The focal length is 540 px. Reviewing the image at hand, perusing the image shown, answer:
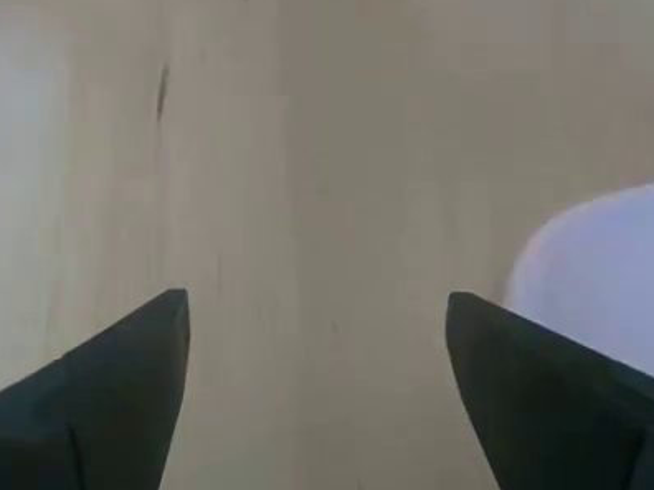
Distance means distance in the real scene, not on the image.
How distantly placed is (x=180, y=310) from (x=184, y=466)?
9.7 cm

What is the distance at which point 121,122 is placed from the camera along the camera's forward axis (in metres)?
0.214

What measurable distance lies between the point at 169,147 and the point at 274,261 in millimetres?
67

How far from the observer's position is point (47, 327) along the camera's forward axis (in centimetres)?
19.0

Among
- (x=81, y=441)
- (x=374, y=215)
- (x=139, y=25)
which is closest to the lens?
(x=81, y=441)

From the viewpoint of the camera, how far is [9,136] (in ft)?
0.736

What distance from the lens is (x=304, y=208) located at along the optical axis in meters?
0.188

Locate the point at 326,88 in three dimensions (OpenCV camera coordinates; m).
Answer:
(-0.001, -0.059, 0.201)

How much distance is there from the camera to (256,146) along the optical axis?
0.199 m

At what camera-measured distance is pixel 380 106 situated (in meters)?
0.195

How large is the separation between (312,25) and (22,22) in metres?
0.151

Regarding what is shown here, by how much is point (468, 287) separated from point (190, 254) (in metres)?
0.095

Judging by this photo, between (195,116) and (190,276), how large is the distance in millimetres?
66

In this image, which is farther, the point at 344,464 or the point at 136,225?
the point at 136,225

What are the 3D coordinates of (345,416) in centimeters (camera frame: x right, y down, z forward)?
(0.5, 5.2, 16.3)

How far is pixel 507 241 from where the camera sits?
17.1cm

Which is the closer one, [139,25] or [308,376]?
[308,376]

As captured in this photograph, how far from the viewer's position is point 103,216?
0.662 ft

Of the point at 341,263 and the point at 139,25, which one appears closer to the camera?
the point at 341,263

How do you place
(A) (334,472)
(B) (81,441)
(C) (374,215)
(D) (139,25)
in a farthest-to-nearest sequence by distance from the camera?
(D) (139,25), (C) (374,215), (A) (334,472), (B) (81,441)

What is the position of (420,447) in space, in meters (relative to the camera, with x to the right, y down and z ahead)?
(0.026, 0.058, 0.157)

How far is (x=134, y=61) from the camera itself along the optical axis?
0.734 ft
